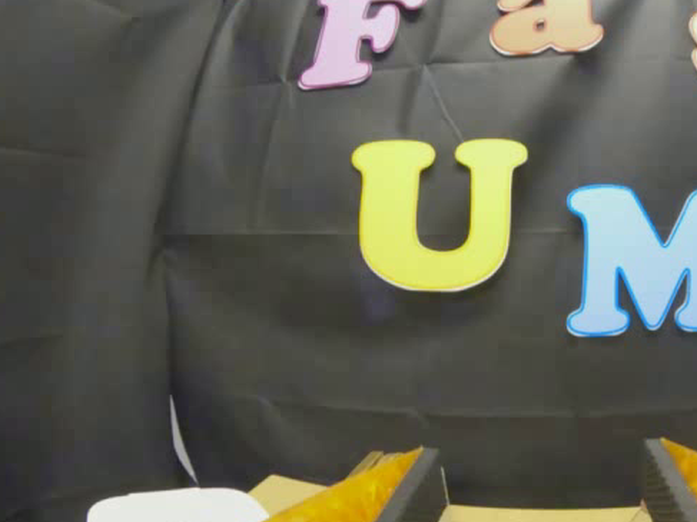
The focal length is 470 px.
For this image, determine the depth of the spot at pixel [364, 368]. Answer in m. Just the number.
0.965
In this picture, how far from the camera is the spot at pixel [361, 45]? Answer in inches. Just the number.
40.6
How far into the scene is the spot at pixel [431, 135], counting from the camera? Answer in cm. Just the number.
93.3
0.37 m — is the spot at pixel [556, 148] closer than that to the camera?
No.
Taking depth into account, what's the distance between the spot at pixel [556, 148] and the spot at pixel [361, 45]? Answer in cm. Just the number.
57.6
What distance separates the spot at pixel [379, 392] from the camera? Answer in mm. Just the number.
951
